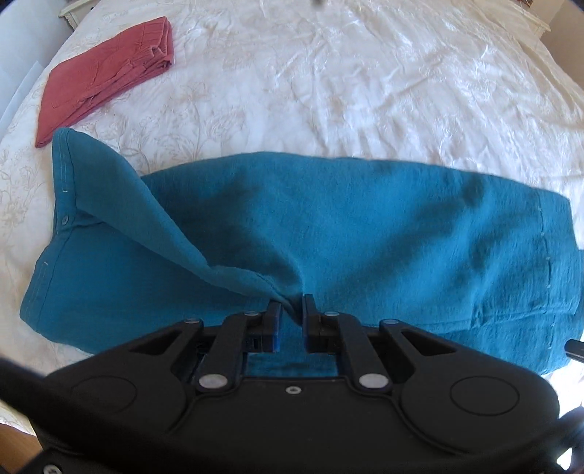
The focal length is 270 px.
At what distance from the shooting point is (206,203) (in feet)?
0.904

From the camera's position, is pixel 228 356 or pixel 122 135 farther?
pixel 122 135

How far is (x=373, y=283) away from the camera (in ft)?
0.864

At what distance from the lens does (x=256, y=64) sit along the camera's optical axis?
1.144ft

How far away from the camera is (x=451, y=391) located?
2.01 inches

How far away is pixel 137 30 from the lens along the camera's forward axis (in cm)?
34.4

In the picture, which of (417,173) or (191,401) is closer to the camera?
(191,401)

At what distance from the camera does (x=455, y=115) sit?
1.118 feet

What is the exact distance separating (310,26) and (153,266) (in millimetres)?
465

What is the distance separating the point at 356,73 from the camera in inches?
13.85

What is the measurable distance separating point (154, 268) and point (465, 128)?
18.35 inches

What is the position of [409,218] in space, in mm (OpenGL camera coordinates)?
(130, 22, -289)

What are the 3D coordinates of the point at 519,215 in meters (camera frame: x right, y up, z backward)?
(0.327, 0.034, -0.295)

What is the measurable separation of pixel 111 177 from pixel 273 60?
0.287 metres

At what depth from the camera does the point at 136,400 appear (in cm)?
4.7

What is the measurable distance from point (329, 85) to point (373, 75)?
7.9cm

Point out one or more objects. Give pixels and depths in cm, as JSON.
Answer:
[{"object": "white bedspread", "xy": [365, 80], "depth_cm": 34.9}, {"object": "folded red garment", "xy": [105, 69], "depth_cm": 32.8}, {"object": "teal pants", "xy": [365, 226], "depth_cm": 28.1}]

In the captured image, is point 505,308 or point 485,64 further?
point 485,64
